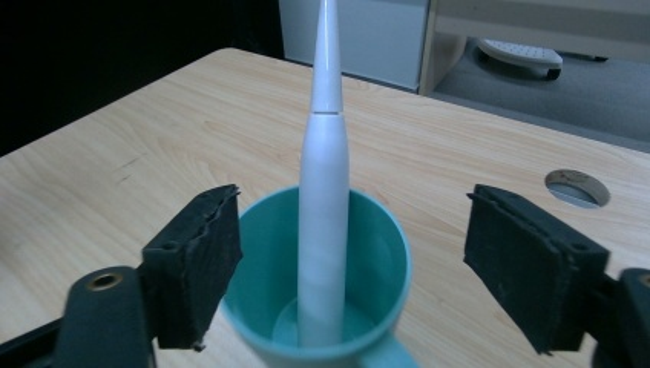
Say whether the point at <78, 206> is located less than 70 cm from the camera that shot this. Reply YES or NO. YES
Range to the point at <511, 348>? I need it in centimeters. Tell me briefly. I'd estimate 20.5 cm.
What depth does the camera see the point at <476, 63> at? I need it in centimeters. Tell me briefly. Looks like 175.5 cm.
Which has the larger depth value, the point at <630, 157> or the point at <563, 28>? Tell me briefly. The point at <563, 28> lies farther out.
